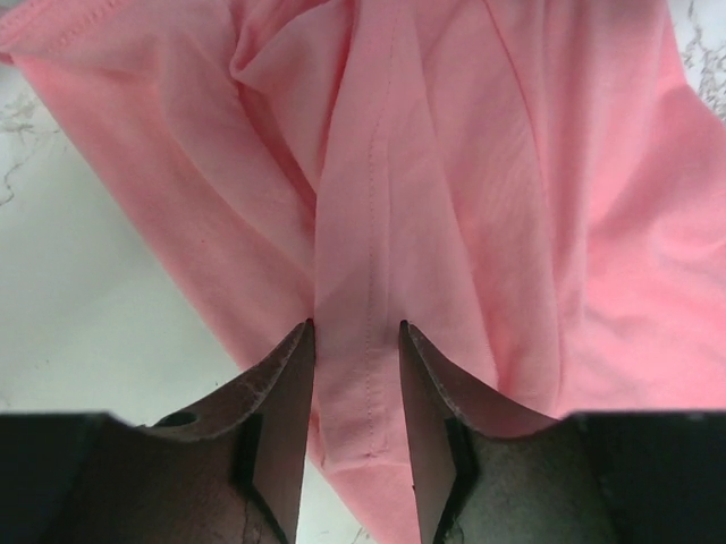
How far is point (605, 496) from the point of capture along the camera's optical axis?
30mm

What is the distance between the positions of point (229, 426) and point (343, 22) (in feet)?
0.40

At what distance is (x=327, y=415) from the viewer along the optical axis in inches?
5.91

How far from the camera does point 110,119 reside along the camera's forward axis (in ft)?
0.43

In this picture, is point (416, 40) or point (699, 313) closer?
point (416, 40)

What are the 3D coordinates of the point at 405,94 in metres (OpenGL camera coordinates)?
(0.014, 0.057, -0.141)

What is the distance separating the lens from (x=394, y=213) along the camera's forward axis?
146 mm

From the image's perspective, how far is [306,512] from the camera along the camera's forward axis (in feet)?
0.56

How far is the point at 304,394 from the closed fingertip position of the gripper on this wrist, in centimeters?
4.0

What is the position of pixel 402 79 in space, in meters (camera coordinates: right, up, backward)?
(0.013, 0.061, -0.140)

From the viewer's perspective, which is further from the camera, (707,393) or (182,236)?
(707,393)

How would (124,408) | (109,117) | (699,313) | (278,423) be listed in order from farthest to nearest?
1. (699,313)
2. (124,408)
3. (109,117)
4. (278,423)

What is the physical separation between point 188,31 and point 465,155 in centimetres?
9.5

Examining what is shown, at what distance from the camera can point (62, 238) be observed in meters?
0.14

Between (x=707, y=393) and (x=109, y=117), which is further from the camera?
(x=707, y=393)

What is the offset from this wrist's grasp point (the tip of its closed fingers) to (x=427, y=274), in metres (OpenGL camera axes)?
(0.024, 0.020, -0.002)

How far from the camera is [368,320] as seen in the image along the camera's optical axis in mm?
149

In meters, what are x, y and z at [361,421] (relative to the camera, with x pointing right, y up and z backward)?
(0.000, -0.051, -0.153)

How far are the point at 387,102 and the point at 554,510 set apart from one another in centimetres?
12.7

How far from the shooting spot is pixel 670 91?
164 mm

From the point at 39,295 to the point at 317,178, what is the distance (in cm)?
9.7

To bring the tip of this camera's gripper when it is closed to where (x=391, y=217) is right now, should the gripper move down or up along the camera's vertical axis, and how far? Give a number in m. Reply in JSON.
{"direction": "up", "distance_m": 0.039}

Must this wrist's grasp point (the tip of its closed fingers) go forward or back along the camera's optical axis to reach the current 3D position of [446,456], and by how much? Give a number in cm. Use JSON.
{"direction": "back", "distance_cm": 8.6}

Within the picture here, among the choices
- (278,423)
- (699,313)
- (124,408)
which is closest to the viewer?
(278,423)

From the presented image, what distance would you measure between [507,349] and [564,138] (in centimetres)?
7.7

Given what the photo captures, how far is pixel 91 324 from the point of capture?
0.478ft

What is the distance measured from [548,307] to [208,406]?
122mm
